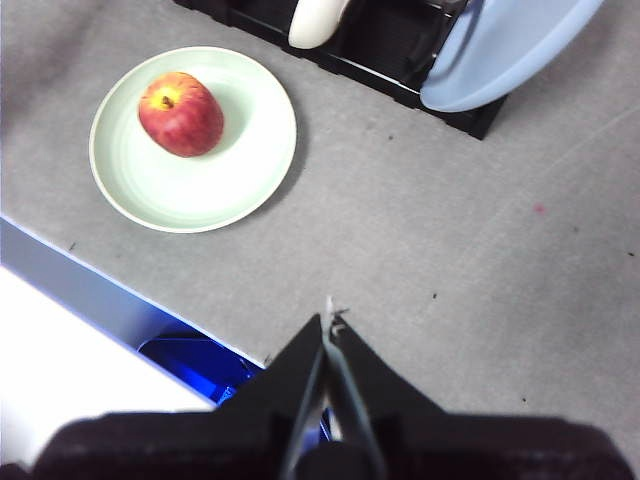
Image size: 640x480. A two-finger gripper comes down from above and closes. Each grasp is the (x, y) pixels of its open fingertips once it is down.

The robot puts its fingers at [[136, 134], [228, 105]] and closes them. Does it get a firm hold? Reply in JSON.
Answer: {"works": true}

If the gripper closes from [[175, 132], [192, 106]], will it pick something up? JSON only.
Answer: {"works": false, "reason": "too_narrow"}

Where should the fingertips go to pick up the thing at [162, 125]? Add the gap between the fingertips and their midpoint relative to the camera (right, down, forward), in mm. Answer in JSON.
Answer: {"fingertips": [[140, 143], [224, 95]], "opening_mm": 90, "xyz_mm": [-136, -113, 426]}

